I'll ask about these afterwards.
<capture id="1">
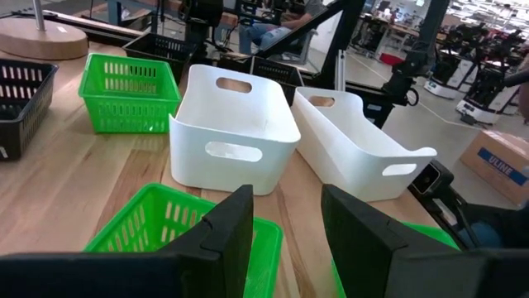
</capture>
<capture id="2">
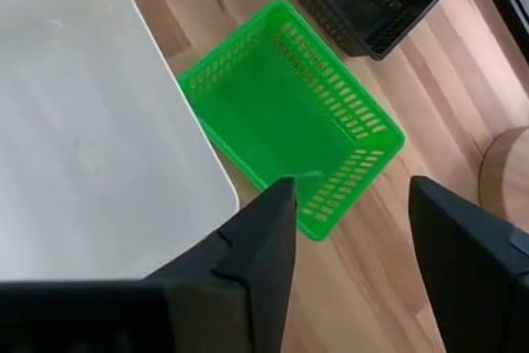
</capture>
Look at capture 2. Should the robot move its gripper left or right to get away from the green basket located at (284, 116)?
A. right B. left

A

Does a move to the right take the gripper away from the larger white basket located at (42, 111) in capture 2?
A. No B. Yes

B

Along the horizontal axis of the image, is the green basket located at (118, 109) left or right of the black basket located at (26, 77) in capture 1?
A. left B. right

B

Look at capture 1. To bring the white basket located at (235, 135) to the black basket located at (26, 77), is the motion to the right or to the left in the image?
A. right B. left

B

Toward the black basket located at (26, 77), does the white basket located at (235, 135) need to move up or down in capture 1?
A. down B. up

B

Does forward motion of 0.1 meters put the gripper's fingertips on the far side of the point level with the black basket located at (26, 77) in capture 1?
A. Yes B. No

B

